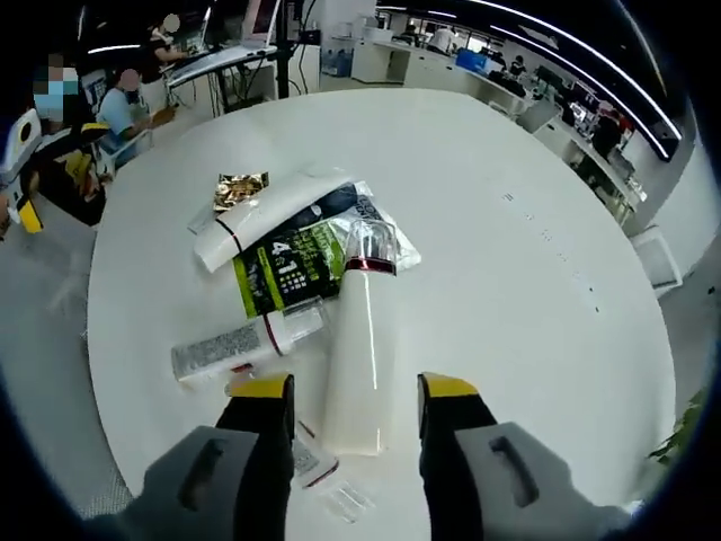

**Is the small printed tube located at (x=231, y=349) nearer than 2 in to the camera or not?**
No

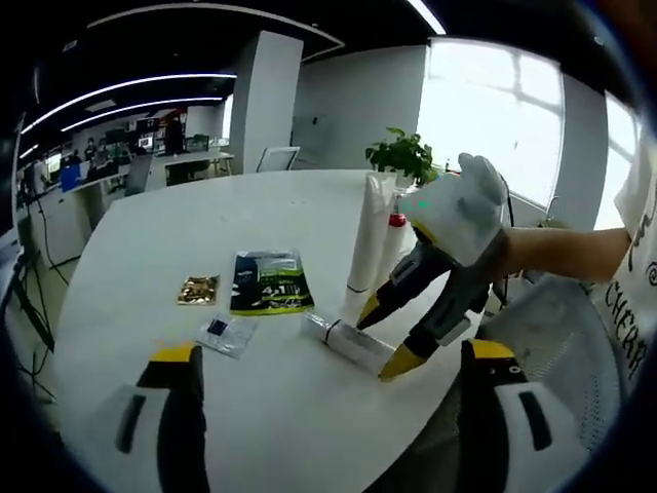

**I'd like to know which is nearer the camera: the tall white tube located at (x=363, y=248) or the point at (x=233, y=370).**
The point at (x=233, y=370)

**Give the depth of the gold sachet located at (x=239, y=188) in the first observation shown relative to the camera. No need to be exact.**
9 in

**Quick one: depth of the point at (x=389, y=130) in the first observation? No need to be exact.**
14 in

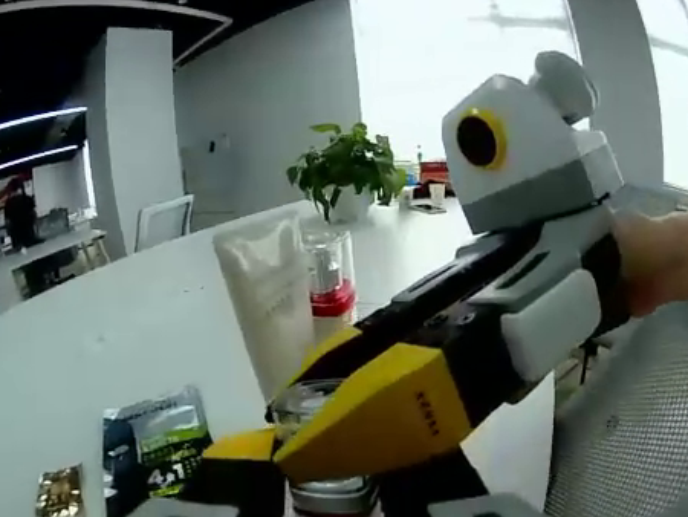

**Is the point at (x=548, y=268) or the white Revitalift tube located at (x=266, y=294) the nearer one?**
The point at (x=548, y=268)

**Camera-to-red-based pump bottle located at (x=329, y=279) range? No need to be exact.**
8 in

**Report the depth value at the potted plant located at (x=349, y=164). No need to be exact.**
38 in

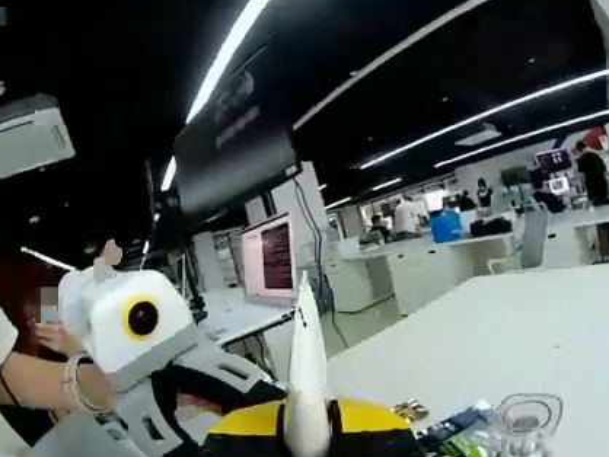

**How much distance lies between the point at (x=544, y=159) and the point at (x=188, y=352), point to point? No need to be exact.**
217 in

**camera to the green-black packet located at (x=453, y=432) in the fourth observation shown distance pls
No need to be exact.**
11 in

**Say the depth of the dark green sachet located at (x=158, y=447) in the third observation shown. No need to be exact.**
9 in

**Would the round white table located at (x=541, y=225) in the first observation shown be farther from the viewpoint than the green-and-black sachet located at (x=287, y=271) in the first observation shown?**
Yes

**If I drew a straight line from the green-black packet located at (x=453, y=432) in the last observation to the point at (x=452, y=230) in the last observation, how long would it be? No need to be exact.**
105 in

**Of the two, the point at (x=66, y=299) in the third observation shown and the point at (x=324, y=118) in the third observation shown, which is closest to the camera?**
The point at (x=66, y=299) in the third observation shown

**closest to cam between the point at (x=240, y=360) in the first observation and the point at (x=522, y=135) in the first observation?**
The point at (x=240, y=360) in the first observation

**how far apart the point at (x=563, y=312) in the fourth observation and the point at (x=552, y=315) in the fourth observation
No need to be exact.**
1 in

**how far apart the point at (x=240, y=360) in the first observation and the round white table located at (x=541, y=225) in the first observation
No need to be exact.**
16 in

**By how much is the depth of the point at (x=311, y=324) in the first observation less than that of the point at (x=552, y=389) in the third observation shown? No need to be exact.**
4 in

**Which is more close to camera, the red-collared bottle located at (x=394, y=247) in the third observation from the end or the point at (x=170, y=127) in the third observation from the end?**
The red-collared bottle located at (x=394, y=247) in the third observation from the end

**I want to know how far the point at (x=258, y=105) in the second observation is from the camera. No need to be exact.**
90 in

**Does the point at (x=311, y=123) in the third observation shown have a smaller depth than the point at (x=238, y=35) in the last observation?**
No

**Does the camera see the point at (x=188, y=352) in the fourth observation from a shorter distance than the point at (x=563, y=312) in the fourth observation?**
Yes

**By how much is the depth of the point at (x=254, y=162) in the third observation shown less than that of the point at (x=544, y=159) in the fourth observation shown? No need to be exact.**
31 in

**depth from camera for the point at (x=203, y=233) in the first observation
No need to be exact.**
7 in

